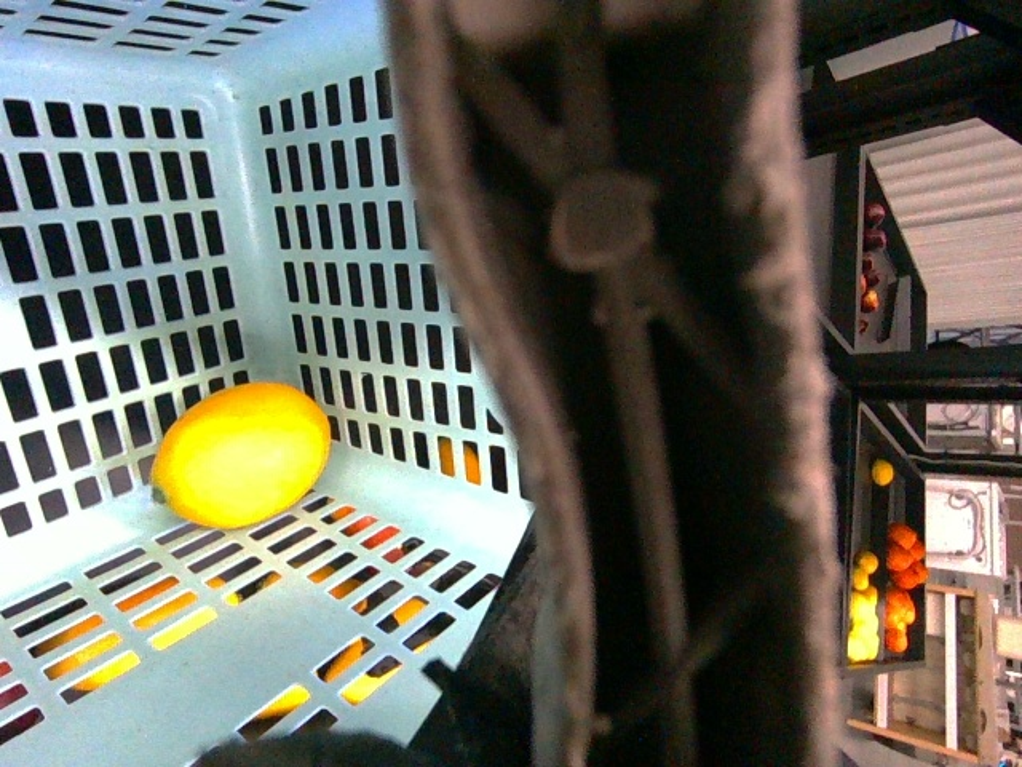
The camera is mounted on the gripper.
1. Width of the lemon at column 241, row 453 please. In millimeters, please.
Around 79 mm across.
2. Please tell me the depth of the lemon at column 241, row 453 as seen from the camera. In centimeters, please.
It's about 29.1 cm away.
